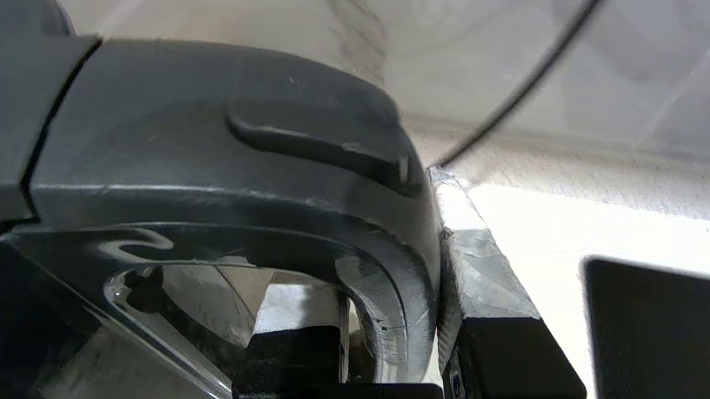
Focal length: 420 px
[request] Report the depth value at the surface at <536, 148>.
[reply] 328 millimeters
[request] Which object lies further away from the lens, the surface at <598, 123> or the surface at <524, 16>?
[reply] the surface at <598, 123>
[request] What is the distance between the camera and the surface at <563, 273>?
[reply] 332 millimeters
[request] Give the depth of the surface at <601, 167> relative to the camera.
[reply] 338 millimeters
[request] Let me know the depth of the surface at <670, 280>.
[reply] 327 millimeters
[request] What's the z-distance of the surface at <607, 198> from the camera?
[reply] 360 millimeters
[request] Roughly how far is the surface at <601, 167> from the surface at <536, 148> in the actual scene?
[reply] 60 millimeters
